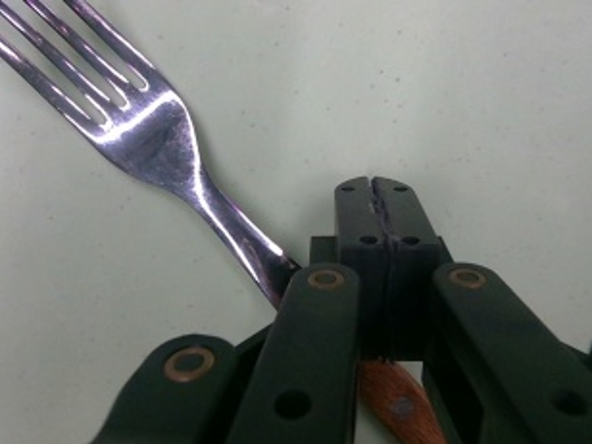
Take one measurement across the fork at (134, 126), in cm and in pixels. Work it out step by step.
Real span ≈ 2.4 cm
Edges: (105, 157), (172, 88)
Span in pixels = sqrt((172 - 105)^2 + (157 - 88)^2) = 96 px
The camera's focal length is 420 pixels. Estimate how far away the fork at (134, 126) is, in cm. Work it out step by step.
Depth = focal length * real span / span in pixels = 420 * 2.4 / 96 = 10.5 cm
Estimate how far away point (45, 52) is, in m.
0.099
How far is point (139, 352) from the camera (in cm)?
11.0
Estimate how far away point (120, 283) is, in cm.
10.8
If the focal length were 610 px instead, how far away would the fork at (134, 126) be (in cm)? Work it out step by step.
Depth = focal length * real span / span in pixels = 610 * 2.4 / 96 = 15.2 cm
